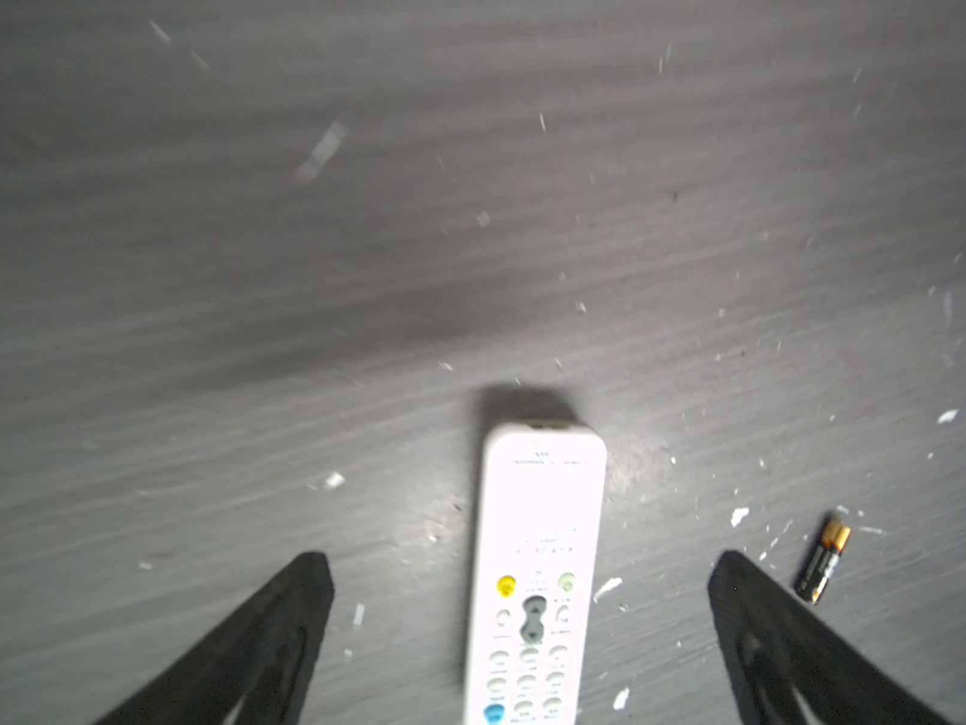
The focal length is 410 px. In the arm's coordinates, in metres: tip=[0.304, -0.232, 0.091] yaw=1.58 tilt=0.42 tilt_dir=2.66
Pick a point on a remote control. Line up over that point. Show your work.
Remote control: pixel (543, 469)
Where the gripper would land: (471, 453)
Offset right in the image ≈ 0.025 m
Offset up in the image ≈ 0.000 m
Image right, in the arm's axes = (cos(yaw), sin(yaw)) = (cos(1.58), sin(1.58)) = (-0.009, 1.000)
Image up, in the arm's axes = (-sin(yaw), cos(yaw)) = (-1.000, -0.009)
Move = offset right · image right + offset up · image up = 0.025 · (-0.009, 1.000) + 0.000 · (-1.000, -0.009) = (0.000, 0.025) m
Goal = tip + move = (0.304, -0.232) + (0.000, 0.025) = (0.304, -0.207) m
Distance to move = √(0.000² + 0.025²) = 0.025 m
Already lined up (within 0.02 m)? 0.025 ≥ 0.02, so no
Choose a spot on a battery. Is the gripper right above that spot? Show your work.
Battery: pixel (832, 542)
Where the gripper would land: (471, 453)
Offset right in the image ≈ 0.188 m
Offset up in the image ≈ -0.058 m
Image right, in the arm's axes = (cos(yaw), sin(yaw)) = (cos(1.58), sin(1.58)) = (-0.009, 1.000)
Image up, in the arm's axes = (-sin(yaw), cos(yaw)) = (-1.000, -0.009)
Move = offset right · image right + offset up · image up = 0.188 · (-0.009, 1.000) + (-0.058) · (-1.000, -0.009) = (0.056, 0.189) m
Goal = tip + move = (0.304, -0.232) + (0.056, 0.189) = (0.360, -0.043) m
Distance to move = √(0.056² + 0.189²) = 0.197 m
Lined up (within 0.02 m)? 0.197 ≥ 0.02, so no
